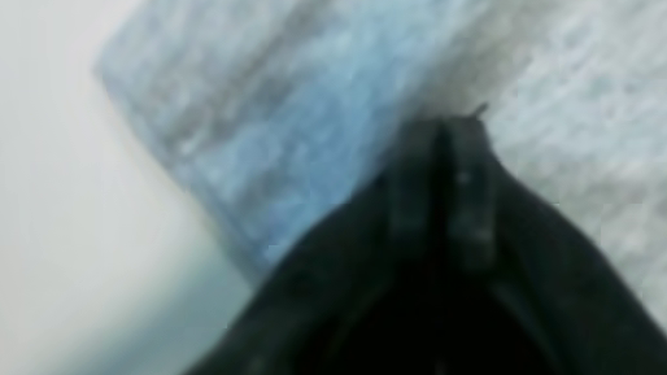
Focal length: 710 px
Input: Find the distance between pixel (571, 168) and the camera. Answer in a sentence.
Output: It's roughly 11.9 cm from the lens.
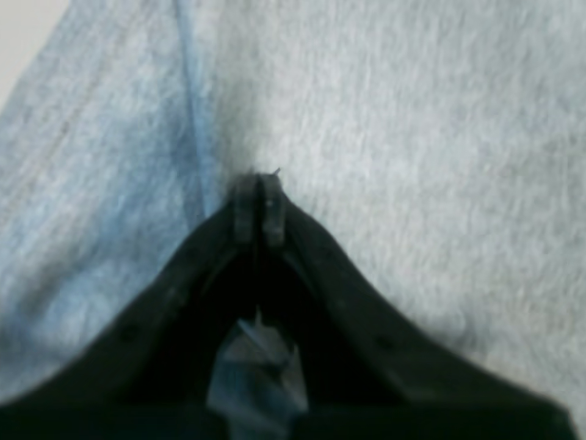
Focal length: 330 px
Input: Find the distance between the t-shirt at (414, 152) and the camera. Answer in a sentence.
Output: It's roughly 12.5 cm from the lens.
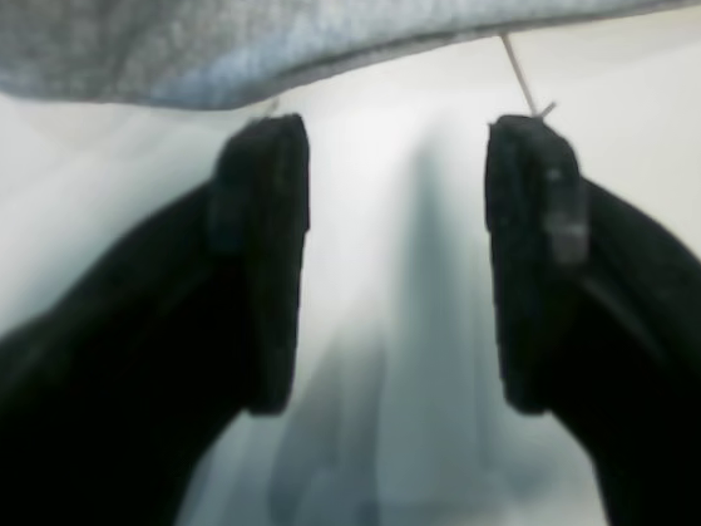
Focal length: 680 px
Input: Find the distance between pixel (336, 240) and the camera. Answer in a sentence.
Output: It's roughly 15.8 cm from the lens.
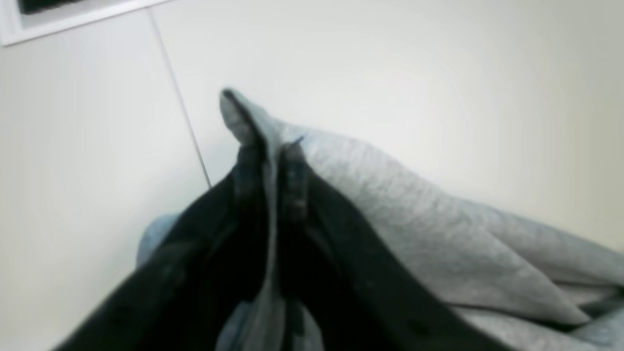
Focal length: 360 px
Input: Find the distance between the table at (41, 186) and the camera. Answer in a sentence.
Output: It's roughly 23.3 cm from the lens.
